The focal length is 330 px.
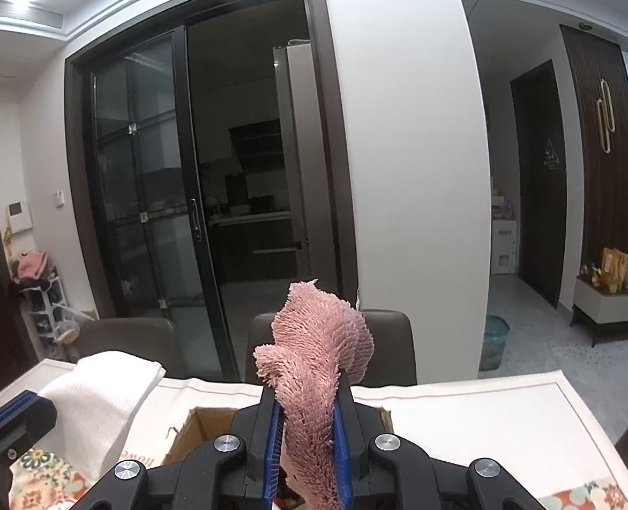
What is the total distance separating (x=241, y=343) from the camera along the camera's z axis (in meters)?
2.301

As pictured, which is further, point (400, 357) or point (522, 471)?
point (400, 357)

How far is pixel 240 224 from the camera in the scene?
138.52 inches

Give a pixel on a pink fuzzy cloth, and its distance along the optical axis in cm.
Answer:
(327,353), 11.0 cm

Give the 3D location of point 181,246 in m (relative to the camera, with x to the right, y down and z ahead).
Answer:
(-0.699, -0.058, 1.655)

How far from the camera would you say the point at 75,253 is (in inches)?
64.81

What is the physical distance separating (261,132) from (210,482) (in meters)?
3.648

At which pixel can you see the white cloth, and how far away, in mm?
[102, 406], 124 mm

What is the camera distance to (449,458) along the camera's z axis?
393mm

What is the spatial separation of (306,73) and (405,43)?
492 millimetres

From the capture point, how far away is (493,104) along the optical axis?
3006mm

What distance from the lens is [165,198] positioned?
1597mm

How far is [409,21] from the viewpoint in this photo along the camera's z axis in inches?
43.52

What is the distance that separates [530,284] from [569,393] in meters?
2.915

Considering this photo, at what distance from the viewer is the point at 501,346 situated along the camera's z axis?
1.616 metres

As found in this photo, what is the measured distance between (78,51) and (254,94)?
84.25 inches

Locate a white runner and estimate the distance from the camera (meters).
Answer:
(487,439), 0.412 meters

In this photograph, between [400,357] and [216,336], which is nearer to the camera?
[400,357]

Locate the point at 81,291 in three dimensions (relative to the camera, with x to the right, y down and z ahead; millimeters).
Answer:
(-1465, 187, 1707)

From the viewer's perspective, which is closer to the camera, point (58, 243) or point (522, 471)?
point (522, 471)
